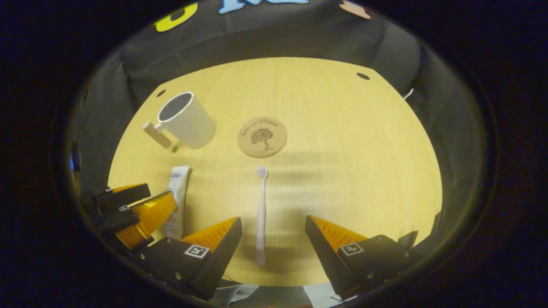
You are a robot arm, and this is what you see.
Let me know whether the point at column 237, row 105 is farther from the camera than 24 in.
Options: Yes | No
No
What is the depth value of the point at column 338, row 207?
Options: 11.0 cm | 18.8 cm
18.8 cm
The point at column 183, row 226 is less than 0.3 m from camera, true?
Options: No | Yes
Yes
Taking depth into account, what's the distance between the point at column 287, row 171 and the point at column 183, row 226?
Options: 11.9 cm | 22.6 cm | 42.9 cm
22.6 cm
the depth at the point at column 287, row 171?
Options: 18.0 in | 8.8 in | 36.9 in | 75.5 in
8.8 in
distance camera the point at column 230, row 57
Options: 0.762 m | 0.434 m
0.434 m
